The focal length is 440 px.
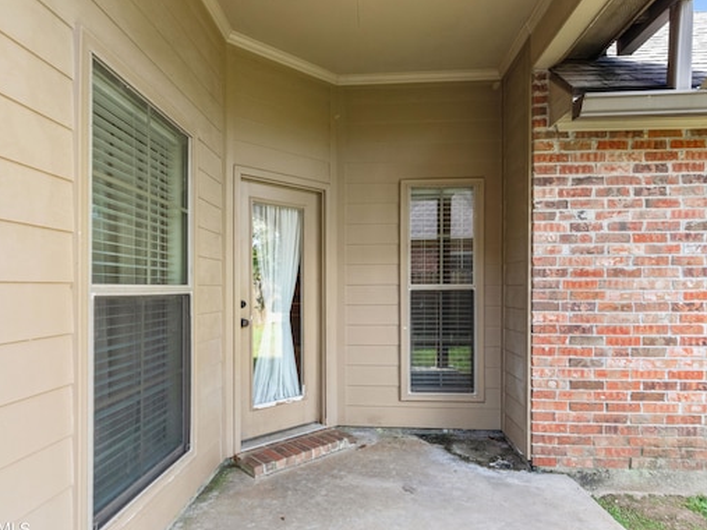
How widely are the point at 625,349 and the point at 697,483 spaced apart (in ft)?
3.09

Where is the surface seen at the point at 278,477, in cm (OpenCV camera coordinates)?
(-48, 136, 285)

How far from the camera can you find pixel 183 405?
2.47 meters

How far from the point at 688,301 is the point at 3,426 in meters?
3.53

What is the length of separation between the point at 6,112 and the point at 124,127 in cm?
68

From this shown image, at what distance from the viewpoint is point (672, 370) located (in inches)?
113

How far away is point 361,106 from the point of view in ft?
12.4

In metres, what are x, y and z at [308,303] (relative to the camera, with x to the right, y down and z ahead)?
(-0.36, 0.31, 3.64)

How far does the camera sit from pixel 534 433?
2.98 metres

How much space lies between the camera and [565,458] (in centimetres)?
294

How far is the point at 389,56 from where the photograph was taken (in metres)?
3.42

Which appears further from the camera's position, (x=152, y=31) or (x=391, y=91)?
(x=391, y=91)

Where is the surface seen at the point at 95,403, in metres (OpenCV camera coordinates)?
(-0.97, 0.52, 1.68)

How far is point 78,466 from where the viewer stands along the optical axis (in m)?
1.54

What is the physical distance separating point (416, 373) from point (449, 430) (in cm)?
53

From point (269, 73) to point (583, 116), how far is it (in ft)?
7.30

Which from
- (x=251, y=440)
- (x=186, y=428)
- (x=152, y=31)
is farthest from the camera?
(x=251, y=440)

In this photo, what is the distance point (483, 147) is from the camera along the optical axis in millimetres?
3697

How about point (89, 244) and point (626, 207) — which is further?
point (626, 207)

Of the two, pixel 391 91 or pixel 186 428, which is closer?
pixel 186 428

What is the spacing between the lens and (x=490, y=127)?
370 cm

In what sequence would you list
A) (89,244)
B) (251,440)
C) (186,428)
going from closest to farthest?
1. (89,244)
2. (186,428)
3. (251,440)

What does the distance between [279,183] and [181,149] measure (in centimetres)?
102
